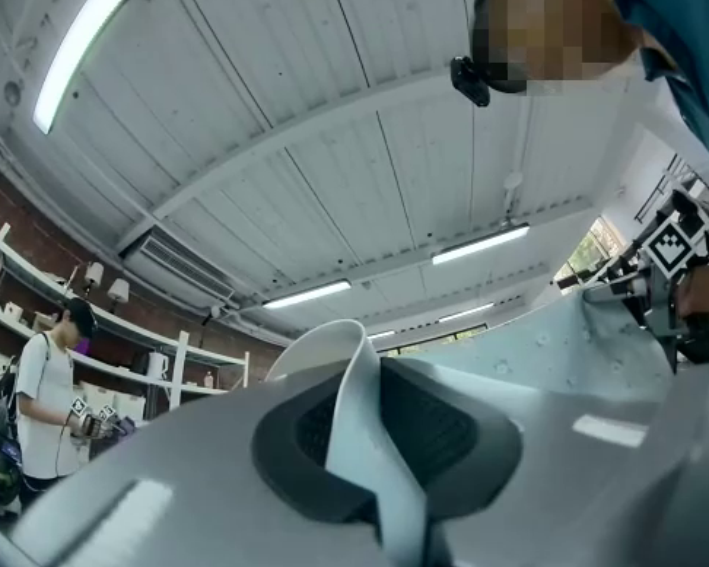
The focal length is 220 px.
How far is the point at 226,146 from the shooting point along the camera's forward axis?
138.0 cm

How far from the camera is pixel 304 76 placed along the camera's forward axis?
1.02 m

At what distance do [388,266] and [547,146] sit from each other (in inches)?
90.04

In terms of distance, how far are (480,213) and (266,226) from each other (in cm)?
242.4

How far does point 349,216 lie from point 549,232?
3.26 metres

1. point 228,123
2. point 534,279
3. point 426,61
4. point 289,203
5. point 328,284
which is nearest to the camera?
point 426,61

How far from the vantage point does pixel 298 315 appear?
13.965 feet

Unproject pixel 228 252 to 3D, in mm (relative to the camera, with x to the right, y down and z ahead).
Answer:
(-1503, -330, 2459)

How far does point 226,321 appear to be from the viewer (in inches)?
131.77

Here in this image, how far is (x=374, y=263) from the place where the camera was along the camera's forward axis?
2.89 m

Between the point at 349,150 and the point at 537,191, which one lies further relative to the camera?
the point at 537,191

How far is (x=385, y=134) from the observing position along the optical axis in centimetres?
142.2

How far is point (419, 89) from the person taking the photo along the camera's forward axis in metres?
0.95

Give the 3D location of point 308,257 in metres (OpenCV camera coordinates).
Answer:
(-0.567, -0.316, 2.687)

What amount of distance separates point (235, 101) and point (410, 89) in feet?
3.77

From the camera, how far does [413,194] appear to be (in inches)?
77.23

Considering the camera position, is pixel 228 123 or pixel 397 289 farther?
pixel 397 289
